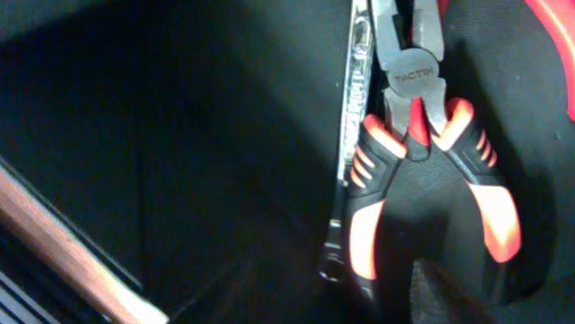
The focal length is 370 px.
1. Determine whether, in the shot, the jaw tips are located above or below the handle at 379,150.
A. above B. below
B
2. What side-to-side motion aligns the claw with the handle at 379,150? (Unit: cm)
right by 1.6 cm
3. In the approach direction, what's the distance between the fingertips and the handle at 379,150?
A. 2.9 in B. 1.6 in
B
